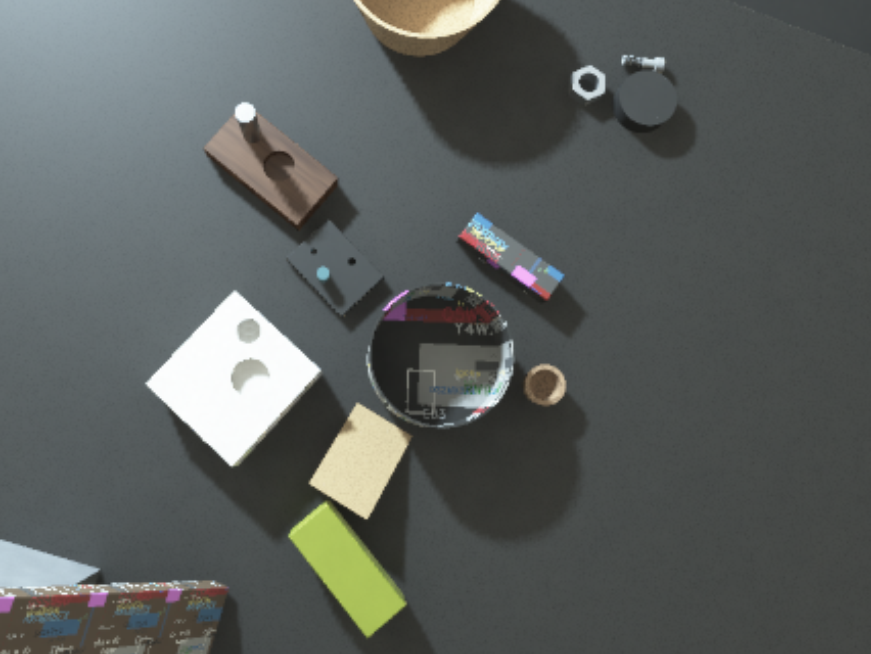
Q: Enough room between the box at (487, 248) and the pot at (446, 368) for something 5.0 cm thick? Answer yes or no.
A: No.
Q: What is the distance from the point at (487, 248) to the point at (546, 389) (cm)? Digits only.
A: 11.7
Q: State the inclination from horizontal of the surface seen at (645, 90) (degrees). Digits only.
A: 0
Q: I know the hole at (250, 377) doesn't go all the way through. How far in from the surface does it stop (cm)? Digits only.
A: 0.9
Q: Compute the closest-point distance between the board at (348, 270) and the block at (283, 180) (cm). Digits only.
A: 1.1
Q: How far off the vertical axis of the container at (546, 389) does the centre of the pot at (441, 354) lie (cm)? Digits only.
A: 8.4
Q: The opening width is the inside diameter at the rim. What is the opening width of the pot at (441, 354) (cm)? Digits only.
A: 10.0
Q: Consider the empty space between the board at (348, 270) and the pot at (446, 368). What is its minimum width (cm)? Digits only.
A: 2.1
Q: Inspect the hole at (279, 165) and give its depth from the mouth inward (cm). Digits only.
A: 0.9
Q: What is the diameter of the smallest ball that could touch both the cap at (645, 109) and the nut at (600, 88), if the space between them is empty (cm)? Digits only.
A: 1.1
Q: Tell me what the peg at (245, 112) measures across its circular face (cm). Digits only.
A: 1.4
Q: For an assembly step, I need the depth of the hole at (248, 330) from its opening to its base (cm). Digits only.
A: 1.1
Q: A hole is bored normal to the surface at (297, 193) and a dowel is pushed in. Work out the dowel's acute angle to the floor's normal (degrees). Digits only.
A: 0
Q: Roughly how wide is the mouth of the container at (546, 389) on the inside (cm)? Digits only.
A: 2.3
